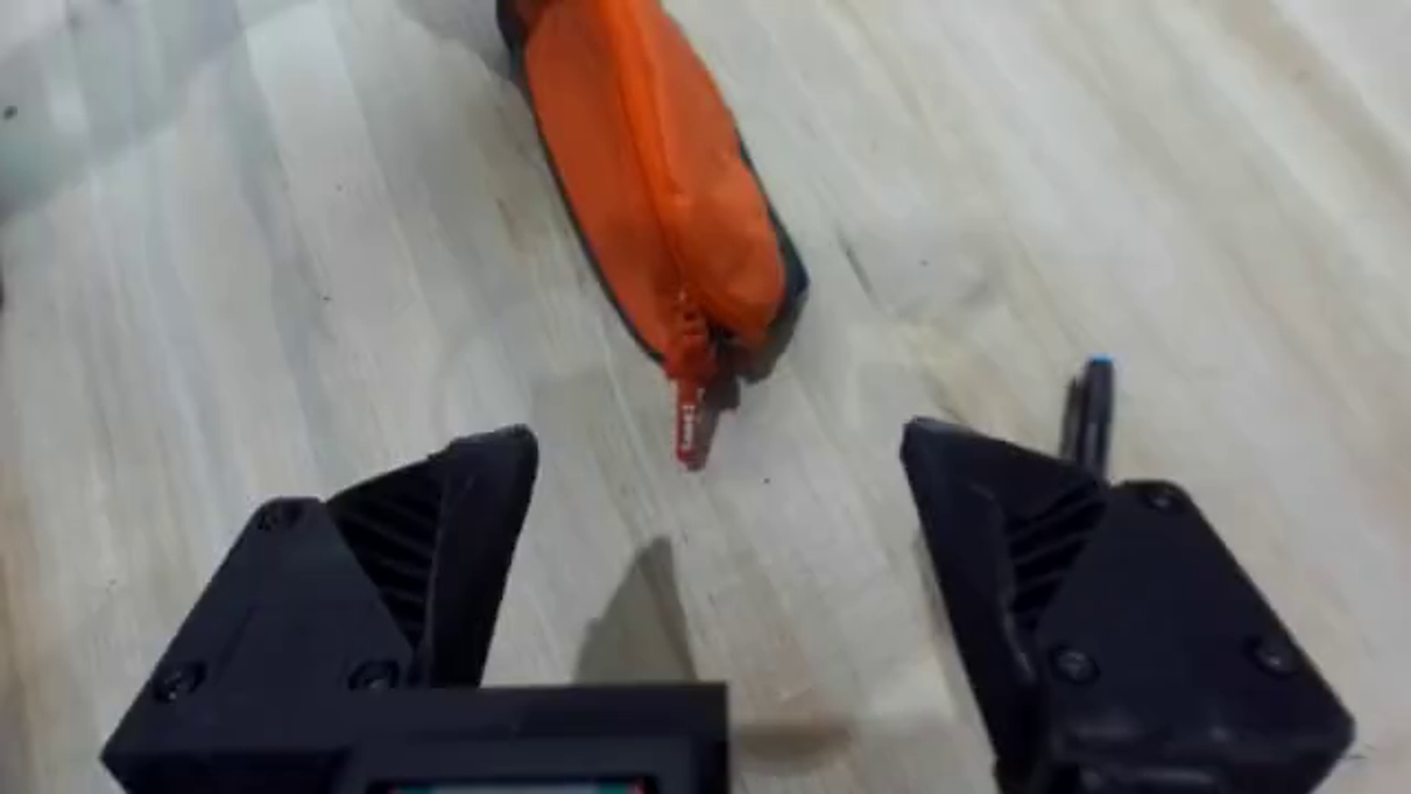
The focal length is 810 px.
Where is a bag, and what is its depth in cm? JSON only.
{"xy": [651, 164], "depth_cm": 27.6}
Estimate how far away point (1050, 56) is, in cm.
37.1
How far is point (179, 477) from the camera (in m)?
0.36
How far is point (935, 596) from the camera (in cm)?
30.5
